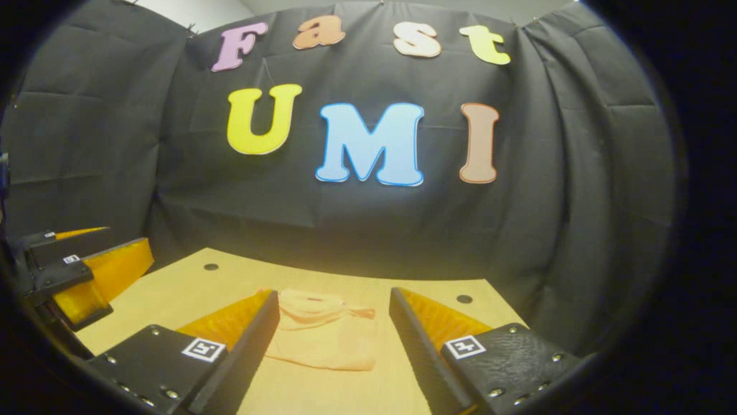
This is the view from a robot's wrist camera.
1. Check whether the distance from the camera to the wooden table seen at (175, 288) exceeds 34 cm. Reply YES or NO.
YES
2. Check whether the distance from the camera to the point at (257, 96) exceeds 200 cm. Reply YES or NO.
NO
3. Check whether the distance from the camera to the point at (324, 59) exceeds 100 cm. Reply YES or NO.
NO
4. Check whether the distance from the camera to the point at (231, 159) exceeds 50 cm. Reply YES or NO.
YES
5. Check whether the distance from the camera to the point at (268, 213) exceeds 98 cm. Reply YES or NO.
NO
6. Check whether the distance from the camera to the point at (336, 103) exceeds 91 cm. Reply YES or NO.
NO
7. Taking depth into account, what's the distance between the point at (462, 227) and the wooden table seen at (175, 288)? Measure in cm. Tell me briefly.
I'd say 91.8 cm.
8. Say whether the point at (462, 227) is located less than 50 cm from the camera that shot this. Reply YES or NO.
NO
